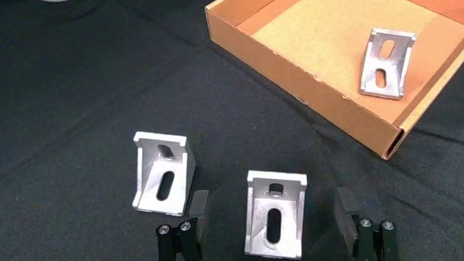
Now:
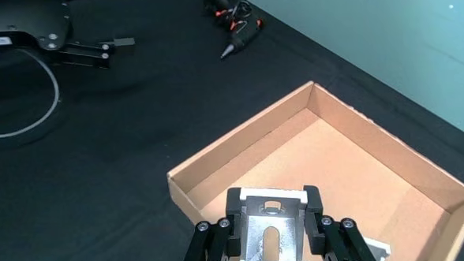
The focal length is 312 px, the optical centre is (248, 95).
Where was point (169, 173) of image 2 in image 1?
[206, 7]
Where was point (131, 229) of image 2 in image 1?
[182, 63]
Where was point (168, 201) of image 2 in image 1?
[210, 43]
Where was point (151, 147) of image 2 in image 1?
[188, 8]
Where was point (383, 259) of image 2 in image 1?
[409, 48]
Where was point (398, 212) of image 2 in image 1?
[424, 33]
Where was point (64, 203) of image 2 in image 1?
[122, 52]
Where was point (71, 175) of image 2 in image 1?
[123, 34]
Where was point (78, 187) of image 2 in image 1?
[131, 40]
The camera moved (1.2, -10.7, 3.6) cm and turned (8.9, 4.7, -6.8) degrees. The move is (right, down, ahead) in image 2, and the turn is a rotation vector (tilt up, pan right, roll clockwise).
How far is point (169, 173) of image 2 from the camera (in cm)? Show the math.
Same point in image 1: (206, 7)
Lens distortion: small
With the camera's turn undone = (206, 7) rotated by (-8.9, -4.7, 6.8) degrees = (189, 51)
Shift in y = 51 - 173 = -122 px
Pixels from centre = 51 - 95 = -44 px
Depth = (focal length * move down - pixels from centre * move ahead) / shift = (312 * (-10.7) - (-44) * 3.6) / (-122) = (-3338.4 - (-158.4)) / (-122) = -3180 / (-122) = 26.1 cm
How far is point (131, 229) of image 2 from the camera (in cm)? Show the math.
Same point in image 1: (182, 63)
Lens distortion: small
With the camera's turn undone = (182, 63) rotated by (-8.9, -4.7, 6.8) degrees = (157, 102)
Shift in y = 102 - 229 = -127 px
Pixels from centre = 102 - 95 = 7 px
Depth = (focal length * move down - pixels from centre * move ahead) / shift = (312 * (-10.7) - 7 * 3.6) / (-127) = (-3338.4 - 25.2) / (-127) = -3363.6 / (-127) = 26.5 cm
